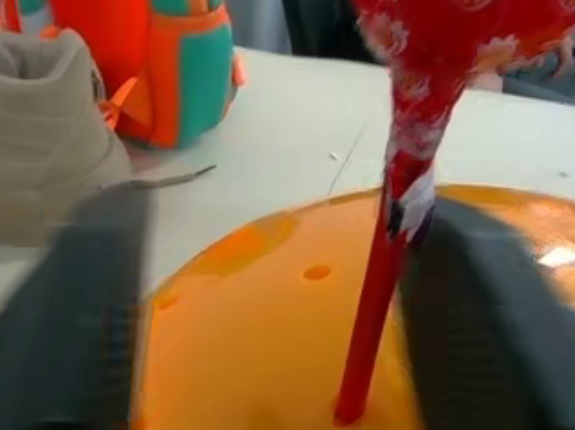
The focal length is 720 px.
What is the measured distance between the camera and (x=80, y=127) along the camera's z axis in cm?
46.5

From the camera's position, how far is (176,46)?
547 millimetres

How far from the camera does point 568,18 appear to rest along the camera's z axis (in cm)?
8.8

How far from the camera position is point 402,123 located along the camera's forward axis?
0.091 meters

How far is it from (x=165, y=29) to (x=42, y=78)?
5.44 inches

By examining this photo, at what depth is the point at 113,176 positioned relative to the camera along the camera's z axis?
20.14 inches

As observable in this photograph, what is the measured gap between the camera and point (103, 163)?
500 mm

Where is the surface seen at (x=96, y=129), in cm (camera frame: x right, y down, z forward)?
(-13.4, -6.0, 48.9)

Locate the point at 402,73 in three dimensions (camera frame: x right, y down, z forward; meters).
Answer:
(0.014, -0.018, 0.090)

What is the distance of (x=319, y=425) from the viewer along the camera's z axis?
10.7cm

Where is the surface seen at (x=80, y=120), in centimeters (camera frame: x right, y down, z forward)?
(-13.8, -6.3, 46.4)

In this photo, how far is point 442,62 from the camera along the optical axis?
8.8 cm

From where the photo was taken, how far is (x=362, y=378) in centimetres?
10.8
